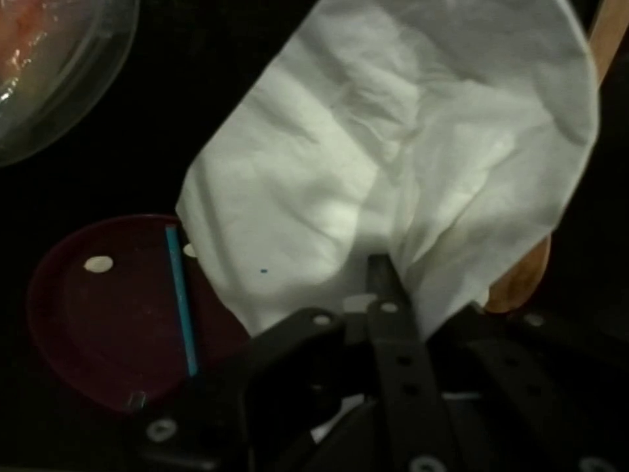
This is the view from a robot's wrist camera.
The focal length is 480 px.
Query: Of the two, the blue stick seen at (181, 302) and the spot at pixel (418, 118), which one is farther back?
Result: blue stick seen at (181, 302)
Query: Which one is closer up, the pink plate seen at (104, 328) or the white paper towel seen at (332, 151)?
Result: white paper towel
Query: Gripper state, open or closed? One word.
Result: Closed
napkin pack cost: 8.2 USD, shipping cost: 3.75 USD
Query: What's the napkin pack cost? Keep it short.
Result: 8.2 USD
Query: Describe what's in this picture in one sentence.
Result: A black gripper holds a crumpled white sheet over a dark surface, with a dark red plate carrying a blue stick at lower left and part of a clear container at upper left.
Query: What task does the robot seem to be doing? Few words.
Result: Picking up a white cloth or paper
